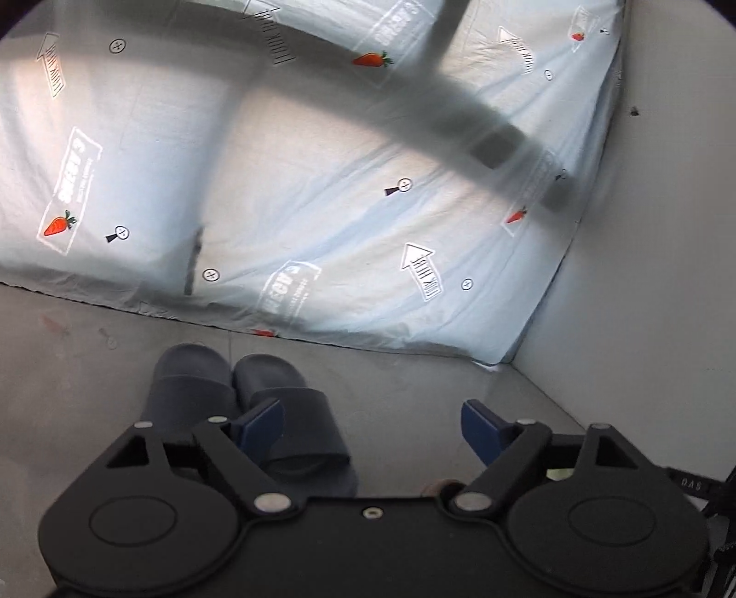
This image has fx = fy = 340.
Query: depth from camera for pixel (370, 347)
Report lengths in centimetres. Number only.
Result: 70.8
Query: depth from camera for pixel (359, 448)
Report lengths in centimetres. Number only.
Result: 41.4
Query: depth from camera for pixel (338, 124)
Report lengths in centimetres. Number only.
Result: 49.0
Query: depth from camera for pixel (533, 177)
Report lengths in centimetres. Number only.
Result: 65.8
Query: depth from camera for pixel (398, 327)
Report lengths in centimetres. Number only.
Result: 73.1
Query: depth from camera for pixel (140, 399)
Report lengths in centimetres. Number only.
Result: 32.1
